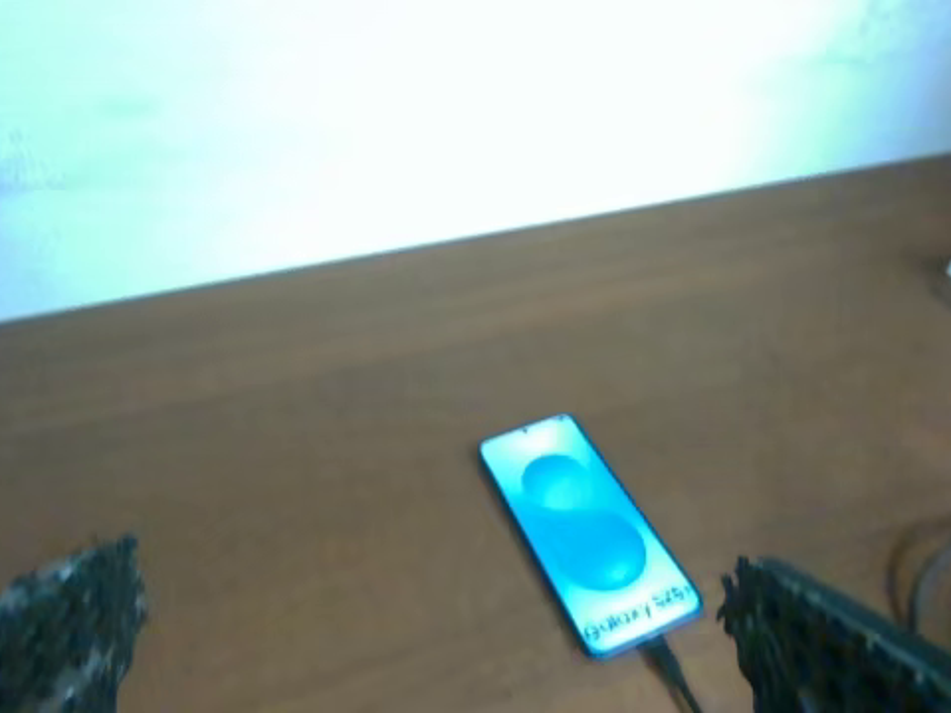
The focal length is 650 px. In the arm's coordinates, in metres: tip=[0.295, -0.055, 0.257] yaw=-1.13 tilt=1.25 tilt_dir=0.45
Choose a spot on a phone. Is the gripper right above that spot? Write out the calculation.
Phone: pixel (629, 595)
Where the gripper would land: below the image
Gap right in the image: about 0.096 m
Gap up in the image: about 0.121 m
Image right, in the arm's axes = (cos(yaw), sin(yaw)) = (cos(-1.13), sin(-1.13)) = (0.427, -0.904)
Image up, in the arm's axes = (-sin(yaw), cos(yaw)) = (0.904, 0.427)
Move = gap right * image right + gap up * image up = 0.096 * (0.427, -0.904) + 0.121 * (0.904, 0.427) = (0.150, -0.035) m
Goal = tip + move = (0.295, -0.055) + (0.150, -0.035) = (0.445, -0.090) m
Length of the move = sqrt(0.150^2 + (-0.035)^2) = 0.154 m
Lined up (within 0.02 m)? 0.154 >= 0.02, so no
